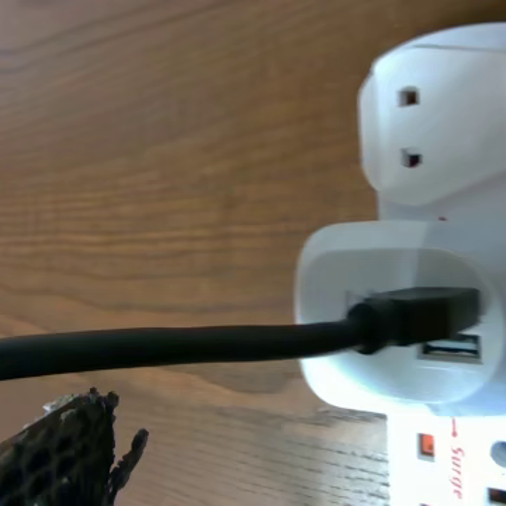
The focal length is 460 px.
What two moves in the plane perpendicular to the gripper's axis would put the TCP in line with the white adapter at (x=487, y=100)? 4.5 centimeters right and 5.7 centimeters up to line up with the white adapter at (x=487, y=100).
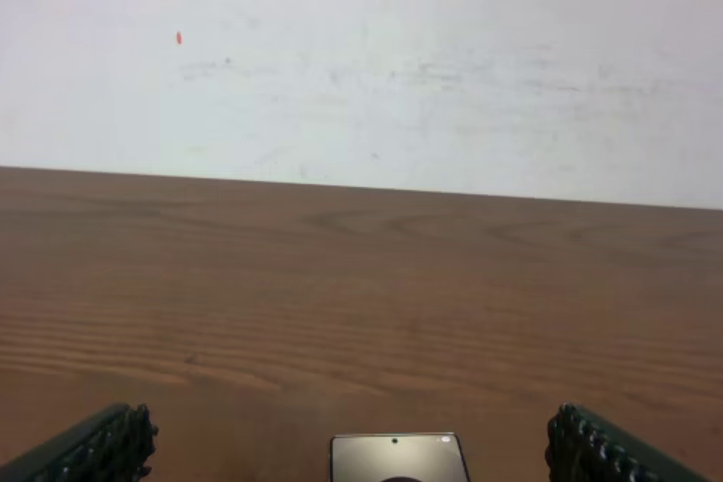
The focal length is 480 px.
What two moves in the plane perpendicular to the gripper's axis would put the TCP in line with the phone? 2.6 centimeters right and 14.4 centimeters down to line up with the phone.
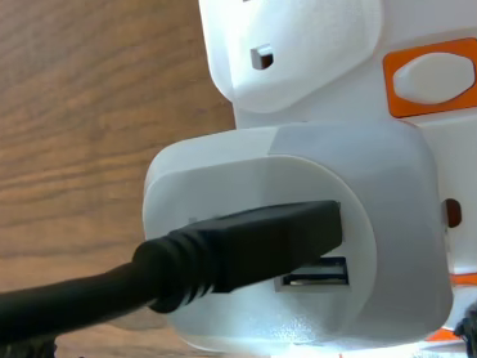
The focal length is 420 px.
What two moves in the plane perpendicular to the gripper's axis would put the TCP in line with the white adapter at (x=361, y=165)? 2.1 centimeters right and 4.5 centimeters up to line up with the white adapter at (x=361, y=165).
